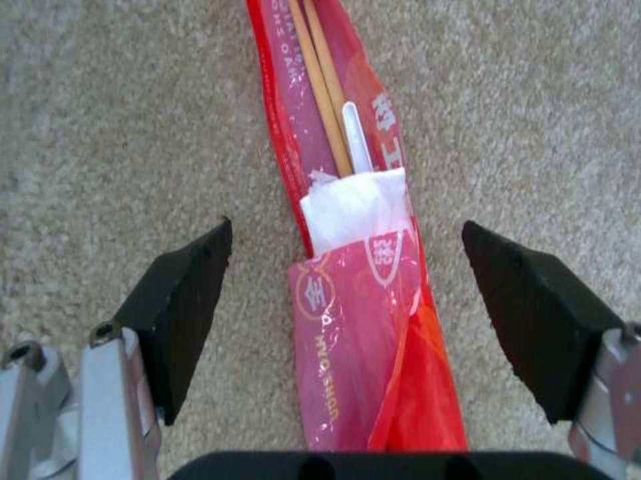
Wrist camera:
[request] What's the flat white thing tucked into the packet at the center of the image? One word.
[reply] Napkin
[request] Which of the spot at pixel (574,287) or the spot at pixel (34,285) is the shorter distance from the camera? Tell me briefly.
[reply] Looks like the spot at pixel (574,287).
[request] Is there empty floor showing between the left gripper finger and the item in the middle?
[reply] Yes, there's bare surface between them.
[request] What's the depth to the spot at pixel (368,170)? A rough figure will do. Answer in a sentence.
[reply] I'd say 15 centimetres.
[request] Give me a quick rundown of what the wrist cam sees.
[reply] An opened red and pink plastic packet lies on a beige-grey carpet-like surface, with two wooden sticks, a white plastic piece and a folded white napkin showing. Black gripper fingers with silver metal links sit on either side of it, and the jaws are open.
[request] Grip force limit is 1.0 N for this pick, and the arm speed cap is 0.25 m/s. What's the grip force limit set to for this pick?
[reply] The grip force limit is 1.0 N.
